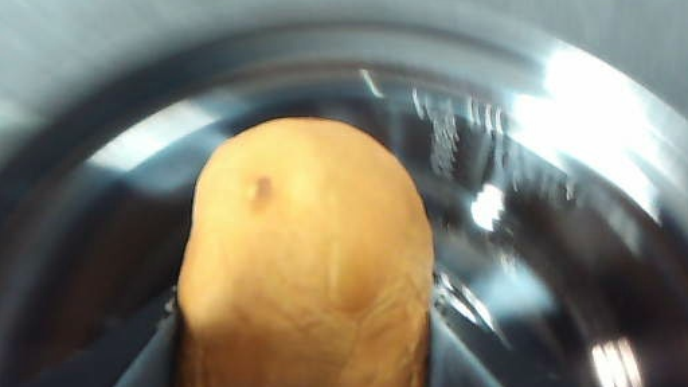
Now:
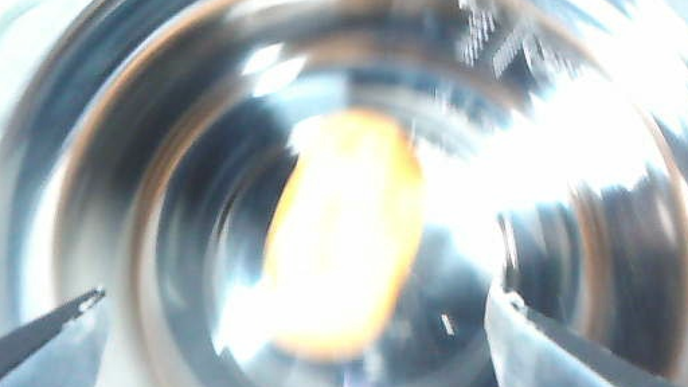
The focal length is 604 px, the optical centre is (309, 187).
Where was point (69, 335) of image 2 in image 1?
on the gripper
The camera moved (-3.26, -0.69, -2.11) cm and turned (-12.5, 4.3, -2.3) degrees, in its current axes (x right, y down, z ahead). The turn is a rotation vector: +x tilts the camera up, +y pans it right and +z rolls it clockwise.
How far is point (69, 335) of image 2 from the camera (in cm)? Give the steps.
Same point in image 1: it moves with the camera, so can't triangulate
Estimated depth ≈ 9.7 cm
